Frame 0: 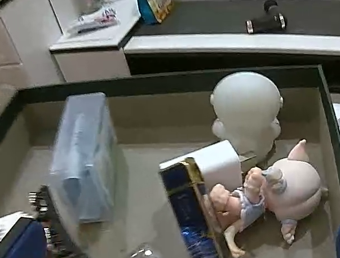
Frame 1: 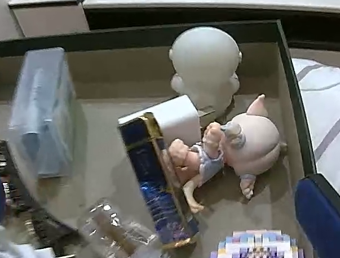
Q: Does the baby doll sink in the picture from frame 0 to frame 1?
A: no
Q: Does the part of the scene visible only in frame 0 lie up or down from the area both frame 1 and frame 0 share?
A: up
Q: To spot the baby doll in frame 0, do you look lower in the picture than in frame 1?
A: yes
